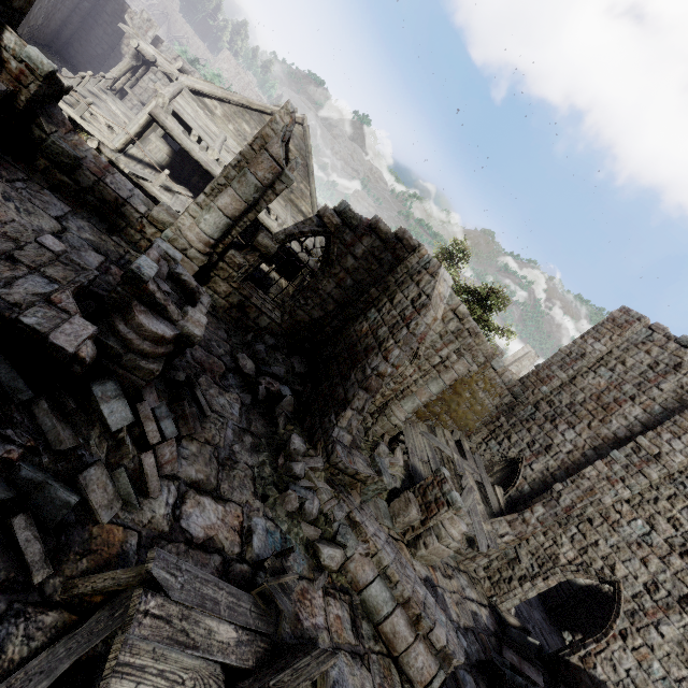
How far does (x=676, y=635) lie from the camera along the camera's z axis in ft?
31.9

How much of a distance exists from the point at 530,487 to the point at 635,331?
8253mm

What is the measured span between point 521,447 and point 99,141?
20.6m

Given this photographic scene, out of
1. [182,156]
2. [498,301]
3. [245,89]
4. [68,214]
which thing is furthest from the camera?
[245,89]

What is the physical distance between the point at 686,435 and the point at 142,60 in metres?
27.5

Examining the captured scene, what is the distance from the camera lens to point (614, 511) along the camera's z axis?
12.1m

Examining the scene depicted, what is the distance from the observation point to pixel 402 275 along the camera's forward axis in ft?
36.6

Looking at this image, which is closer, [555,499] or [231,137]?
[555,499]

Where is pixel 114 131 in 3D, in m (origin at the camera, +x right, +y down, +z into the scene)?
(-9.12, -8.44, 13.67)

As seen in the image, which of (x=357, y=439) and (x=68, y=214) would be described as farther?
(x=357, y=439)

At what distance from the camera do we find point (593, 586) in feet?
58.7

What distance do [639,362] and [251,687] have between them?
1717 cm

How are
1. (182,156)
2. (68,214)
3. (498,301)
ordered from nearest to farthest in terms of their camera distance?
(68,214) < (182,156) < (498,301)

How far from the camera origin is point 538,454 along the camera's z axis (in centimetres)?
1482

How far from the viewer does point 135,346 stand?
188 inches

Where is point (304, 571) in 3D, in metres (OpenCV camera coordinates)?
(-0.74, 4.29, 6.48)

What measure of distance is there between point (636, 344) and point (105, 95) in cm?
2597

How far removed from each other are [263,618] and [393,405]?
10.0 m

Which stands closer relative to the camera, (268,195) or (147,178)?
(268,195)

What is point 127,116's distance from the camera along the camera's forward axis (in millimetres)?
16266

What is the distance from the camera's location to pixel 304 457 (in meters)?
8.14

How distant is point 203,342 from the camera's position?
8.83 metres

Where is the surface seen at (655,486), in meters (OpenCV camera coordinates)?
(10.69, 4.89, 11.82)
